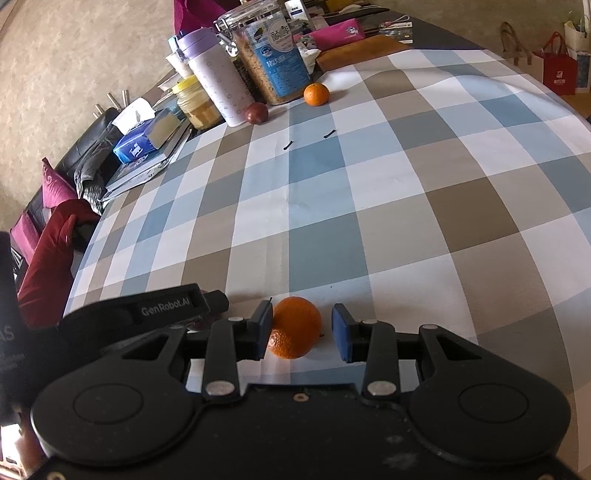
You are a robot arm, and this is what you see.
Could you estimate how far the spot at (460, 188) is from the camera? It's 0.205 m away.
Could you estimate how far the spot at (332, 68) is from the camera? It's 0.411 m away.
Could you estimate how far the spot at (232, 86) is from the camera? It's 0.389 m away.
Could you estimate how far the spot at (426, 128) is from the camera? It's 0.262 m away.
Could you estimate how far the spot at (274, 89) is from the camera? It's 0.398 m away.
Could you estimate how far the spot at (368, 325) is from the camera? It's 0.095 m away.
